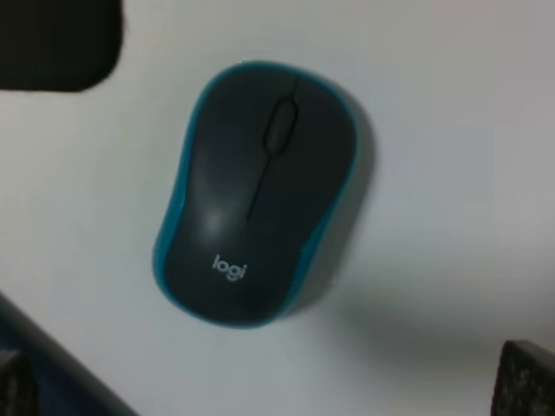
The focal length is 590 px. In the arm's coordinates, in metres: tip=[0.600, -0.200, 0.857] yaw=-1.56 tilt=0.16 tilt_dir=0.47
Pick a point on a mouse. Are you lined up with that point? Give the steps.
Mouse: pixel (271, 155)
Going straight down, the gripper lands at: (270, 277)
Gap right in the image ≈ 0.000 m
Gap up in the image ≈ 0.039 m
Image right, in the arm's axes = (cos(yaw), sin(yaw)) = (cos(-1.56), sin(-1.56)) = (0.011, -1.000)
Image up, in the arm's axes = (-sin(yaw), cos(yaw)) = (1.000, 0.011)
Move = gap right × image right + gap up × image up = 0.000 × (0.011, -1.000) + 0.039 × (1.000, 0.011) = (0.039, 0.000) m
New position = tip + move = (0.600, -0.200) + (0.039, 0.000) = (0.639, -0.200) m
Length of the move = √(0.039² + 0.000²) = 0.039 m
Lined up (within 0.02 m)? 0.039 ≥ 0.02, so no
